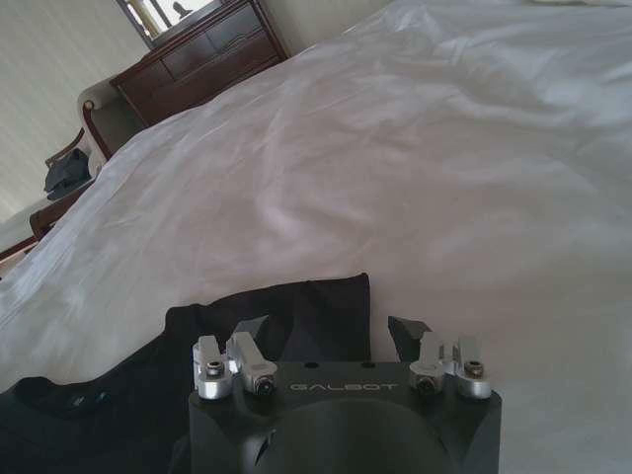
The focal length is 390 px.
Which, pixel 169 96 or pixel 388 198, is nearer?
pixel 388 198

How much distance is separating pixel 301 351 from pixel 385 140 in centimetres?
26.1

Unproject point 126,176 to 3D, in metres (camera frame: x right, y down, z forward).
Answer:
(-0.422, -0.147, 0.883)

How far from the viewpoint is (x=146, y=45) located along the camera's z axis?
2.862 meters

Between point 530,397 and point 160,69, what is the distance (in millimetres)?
2918

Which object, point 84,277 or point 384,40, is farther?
point 384,40

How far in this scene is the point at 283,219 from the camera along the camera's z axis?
0.391 meters

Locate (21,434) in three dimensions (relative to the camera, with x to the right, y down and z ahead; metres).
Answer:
(-0.235, 0.158, 0.311)

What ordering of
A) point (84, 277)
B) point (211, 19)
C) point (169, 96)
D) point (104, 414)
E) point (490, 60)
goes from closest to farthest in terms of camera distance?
point (104, 414) < point (490, 60) < point (84, 277) < point (211, 19) < point (169, 96)

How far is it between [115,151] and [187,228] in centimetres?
258.2

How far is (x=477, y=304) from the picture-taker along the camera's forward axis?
21.9 cm

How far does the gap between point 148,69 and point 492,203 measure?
2.834 metres

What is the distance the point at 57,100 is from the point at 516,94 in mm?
3665

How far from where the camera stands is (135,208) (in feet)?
2.227

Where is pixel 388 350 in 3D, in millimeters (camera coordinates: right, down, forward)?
(45, 64, 225)

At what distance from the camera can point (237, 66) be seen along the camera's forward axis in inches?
102.04

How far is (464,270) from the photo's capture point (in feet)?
0.793

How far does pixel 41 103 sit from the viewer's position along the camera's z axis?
310.4 centimetres

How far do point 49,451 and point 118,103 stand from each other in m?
2.963

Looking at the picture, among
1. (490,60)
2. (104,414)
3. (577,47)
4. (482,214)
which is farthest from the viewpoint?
(490,60)

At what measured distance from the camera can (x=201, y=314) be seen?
32.6 centimetres

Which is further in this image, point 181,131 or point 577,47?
point 181,131

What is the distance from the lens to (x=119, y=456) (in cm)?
26.2
